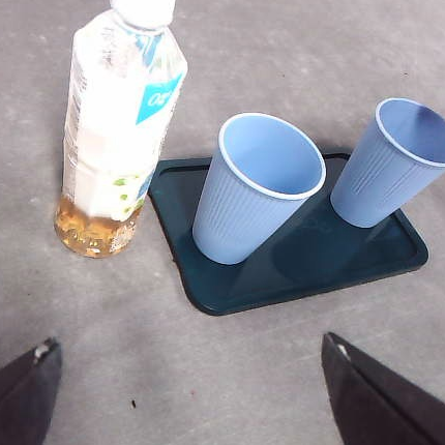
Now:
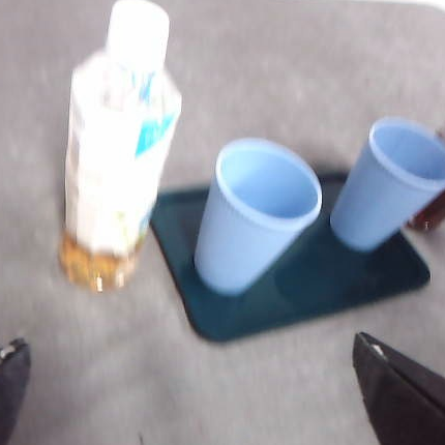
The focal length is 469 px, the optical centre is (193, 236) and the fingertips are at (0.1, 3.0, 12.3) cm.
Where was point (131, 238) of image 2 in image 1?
[130, 206]
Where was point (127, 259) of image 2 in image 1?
[125, 226]
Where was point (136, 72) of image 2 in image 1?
[141, 35]
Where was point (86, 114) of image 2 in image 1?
[88, 74]
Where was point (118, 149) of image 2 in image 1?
[120, 115]
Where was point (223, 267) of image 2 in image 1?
[221, 239]
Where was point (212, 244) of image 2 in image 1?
[212, 215]
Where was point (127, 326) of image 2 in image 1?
[123, 293]
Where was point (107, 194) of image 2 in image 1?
[106, 159]
